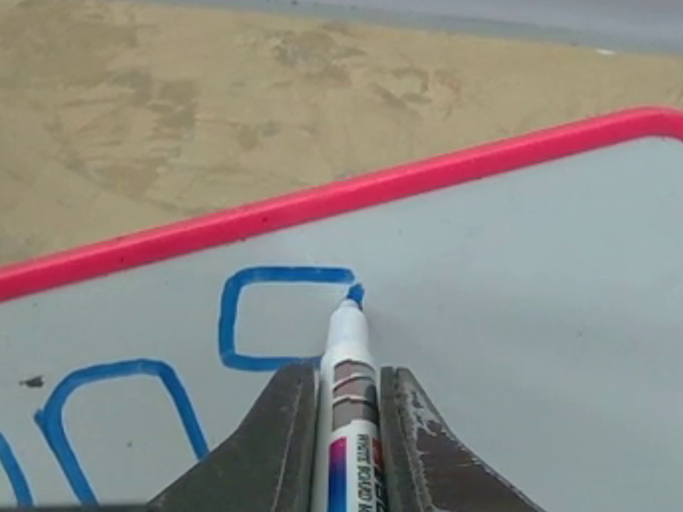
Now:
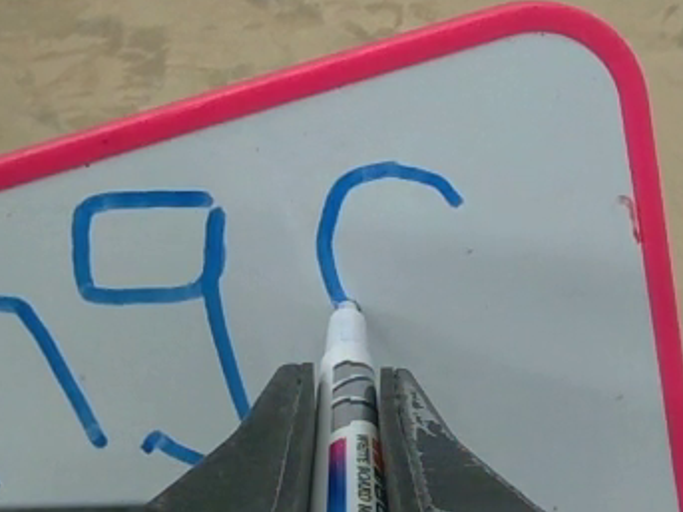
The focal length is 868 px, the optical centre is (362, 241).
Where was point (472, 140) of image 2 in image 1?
[594, 229]
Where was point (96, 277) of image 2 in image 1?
[238, 345]
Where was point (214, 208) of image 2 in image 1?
[354, 283]
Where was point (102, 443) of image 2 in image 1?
hidden
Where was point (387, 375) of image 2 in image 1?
on the gripper
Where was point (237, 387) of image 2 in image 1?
hidden
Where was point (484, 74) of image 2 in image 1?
[610, 170]
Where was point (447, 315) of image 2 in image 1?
[557, 390]
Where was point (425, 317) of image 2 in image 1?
[537, 391]
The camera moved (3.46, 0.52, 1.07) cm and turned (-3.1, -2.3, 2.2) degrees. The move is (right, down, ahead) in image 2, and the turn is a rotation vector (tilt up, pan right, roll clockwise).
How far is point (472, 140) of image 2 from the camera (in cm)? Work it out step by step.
Same point in image 1: (594, 229)
Lens distortion: small
Corrected for the turn = (594, 229) rotated by (3.1, 2.3, -2.2) degrees = (631, 172)
Parallax in x = 631 - 472 = 159 px
Pixels from centre = 631 - 362 = 269 px
Depth = (focal length * move right - pixels from centre * move ahead) / parallax = (868 * 3.46 - 269 * 1.07) / 159 = (3003.28 - 287.83) / 159 = 2715.45 / 159 = 17.1 cm
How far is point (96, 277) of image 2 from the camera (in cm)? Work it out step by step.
Same point in image 1: (238, 345)
Lens distortion: small
Corrected for the turn = (238, 345) rotated by (3.1, 2.3, -2.2) degrees = (277, 301)
Parallax in x = 277 - 96 = 181 px
Pixels from centre = 277 - 362 = -85 px
Depth = (focal length * move right - pixels from centre * move ahead) / parallax = (868 * 3.46 - (-85) * 1.07) / 181 = (3003.28 - (-90.95)) / 181 = 3094.23 / 181 = 17.1 cm
